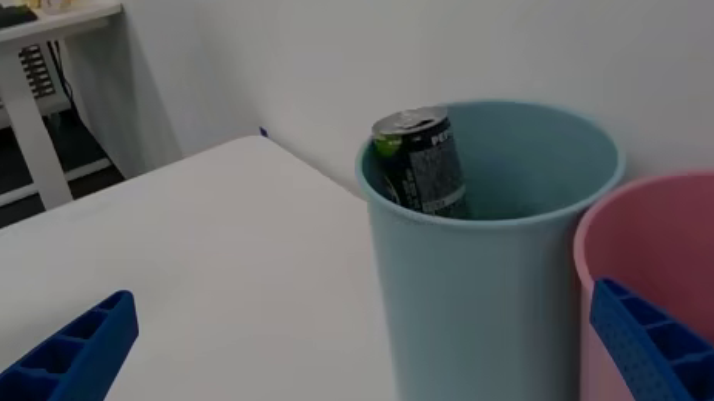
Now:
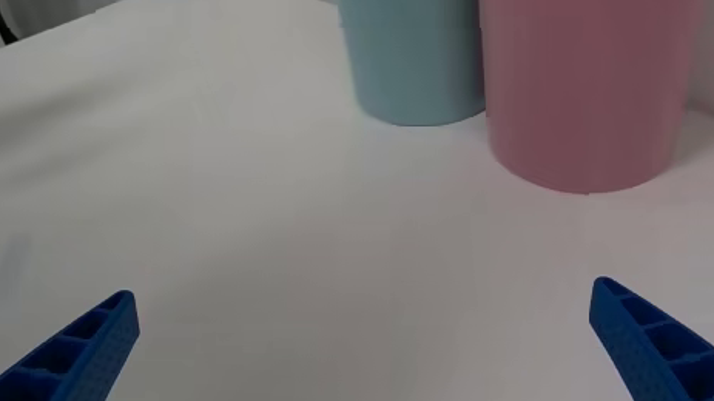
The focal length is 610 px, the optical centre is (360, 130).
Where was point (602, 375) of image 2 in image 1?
out of view
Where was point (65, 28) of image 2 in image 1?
[94, 202]
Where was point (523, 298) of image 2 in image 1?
out of view
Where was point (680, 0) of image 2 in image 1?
out of view
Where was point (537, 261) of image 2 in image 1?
out of view
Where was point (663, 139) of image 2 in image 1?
out of view
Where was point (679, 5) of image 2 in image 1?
out of view
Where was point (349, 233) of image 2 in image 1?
out of view
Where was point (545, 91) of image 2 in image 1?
out of view
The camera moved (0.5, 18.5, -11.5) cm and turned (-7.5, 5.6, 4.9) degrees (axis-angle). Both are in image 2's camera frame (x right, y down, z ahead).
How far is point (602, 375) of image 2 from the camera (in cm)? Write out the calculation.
Same point in image 1: out of view, so can't triangulate
Depth by eye: about 33.6 cm
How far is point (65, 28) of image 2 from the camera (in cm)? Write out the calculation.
Same point in image 1: (94, 202)
Lens distortion: small
Without the rotation = (94, 202) rotated by (7.5, -5.6, -4.9) degrees = (27, 149)
Shift in y = 149 - 28 = 121 px
Pixels from centre = 149 - 130 = 19 px
Depth = (focal length * move down - pixels from centre * move ahead) / shift = (610 * 18.5 - 19 * (-11.5)) / 121 = (11285 - (-218.5)) / 121 = 11503.5 / 121 = 95.1 cm
